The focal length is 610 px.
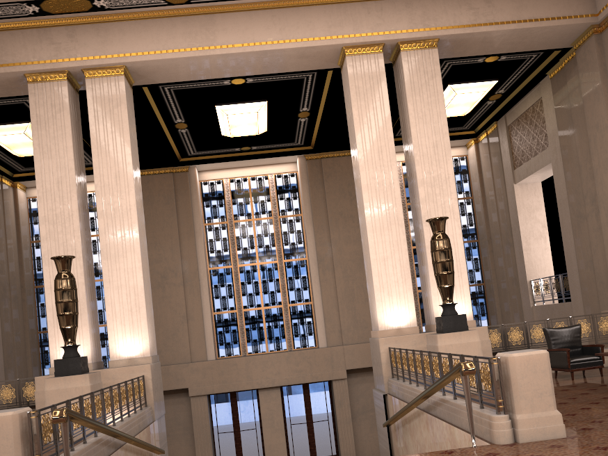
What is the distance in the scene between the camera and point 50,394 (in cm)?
879

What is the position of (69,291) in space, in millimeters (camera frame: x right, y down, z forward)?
(-3593, 973, 9281)

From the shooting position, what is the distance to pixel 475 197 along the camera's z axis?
1887 cm

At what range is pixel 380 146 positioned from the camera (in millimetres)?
11438

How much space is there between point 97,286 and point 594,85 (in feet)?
45.0

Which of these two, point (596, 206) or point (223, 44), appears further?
point (596, 206)

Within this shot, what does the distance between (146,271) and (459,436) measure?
22.0ft

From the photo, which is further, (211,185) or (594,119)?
(211,185)

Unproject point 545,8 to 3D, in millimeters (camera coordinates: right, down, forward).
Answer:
(4492, -4053, 11910)

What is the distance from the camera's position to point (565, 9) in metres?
11.9

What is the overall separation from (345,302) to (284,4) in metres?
8.75

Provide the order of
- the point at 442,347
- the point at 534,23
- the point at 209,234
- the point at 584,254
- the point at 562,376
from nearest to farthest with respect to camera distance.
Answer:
the point at 442,347
the point at 562,376
the point at 534,23
the point at 584,254
the point at 209,234

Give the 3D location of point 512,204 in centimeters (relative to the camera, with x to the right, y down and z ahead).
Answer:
(559, -61, 1666)

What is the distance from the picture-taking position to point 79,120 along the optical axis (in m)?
11.8

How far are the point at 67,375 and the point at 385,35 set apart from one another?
8.05 m

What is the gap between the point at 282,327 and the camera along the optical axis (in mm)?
18013

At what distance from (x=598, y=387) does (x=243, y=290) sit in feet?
37.3

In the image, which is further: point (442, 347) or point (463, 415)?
point (442, 347)

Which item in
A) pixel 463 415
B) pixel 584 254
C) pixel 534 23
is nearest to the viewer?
pixel 463 415

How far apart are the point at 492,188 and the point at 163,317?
1008 centimetres

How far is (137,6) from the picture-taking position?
36.7 feet

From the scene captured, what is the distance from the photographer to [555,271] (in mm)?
18848

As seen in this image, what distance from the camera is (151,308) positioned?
1117 cm
